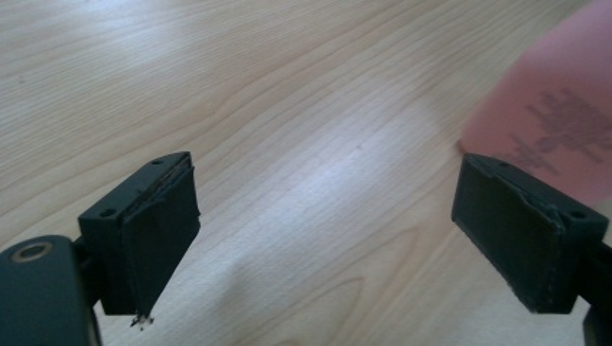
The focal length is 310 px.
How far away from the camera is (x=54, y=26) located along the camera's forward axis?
0.204 m

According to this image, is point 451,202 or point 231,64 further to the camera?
point 231,64

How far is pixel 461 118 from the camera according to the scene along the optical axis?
195 mm

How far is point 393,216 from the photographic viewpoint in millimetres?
161

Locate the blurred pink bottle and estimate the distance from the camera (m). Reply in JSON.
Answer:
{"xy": [556, 108], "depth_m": 0.125}

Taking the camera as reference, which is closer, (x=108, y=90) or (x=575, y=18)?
(x=575, y=18)

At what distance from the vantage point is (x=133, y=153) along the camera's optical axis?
6.52 inches

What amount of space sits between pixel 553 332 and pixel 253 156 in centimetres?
16.5

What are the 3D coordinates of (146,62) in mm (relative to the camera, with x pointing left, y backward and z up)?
(99, -196, 69)

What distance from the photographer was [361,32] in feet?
0.744

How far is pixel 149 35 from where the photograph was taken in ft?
0.680

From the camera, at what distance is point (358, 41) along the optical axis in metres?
0.222

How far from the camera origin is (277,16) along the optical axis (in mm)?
228

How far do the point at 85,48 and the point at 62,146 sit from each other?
2.92 inches

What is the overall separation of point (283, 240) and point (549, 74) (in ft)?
0.431

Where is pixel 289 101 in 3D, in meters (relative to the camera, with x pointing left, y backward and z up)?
(0.009, -0.191, 0.043)

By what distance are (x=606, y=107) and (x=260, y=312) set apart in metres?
0.155

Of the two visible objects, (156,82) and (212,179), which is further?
(156,82)
